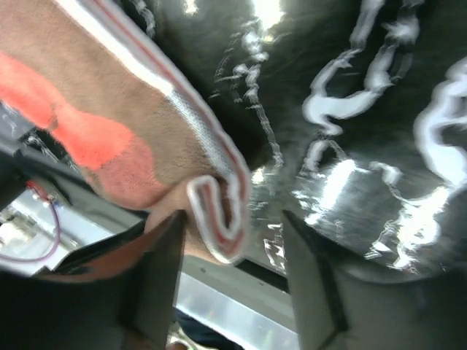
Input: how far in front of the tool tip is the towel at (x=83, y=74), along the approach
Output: The towel is 1.8 inches ahead.
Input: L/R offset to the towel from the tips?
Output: 2.8 inches to the left, roughly.
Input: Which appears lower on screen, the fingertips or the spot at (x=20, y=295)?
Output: The spot at (x=20, y=295) is lower in the photo.
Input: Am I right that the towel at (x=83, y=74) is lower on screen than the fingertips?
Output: No.
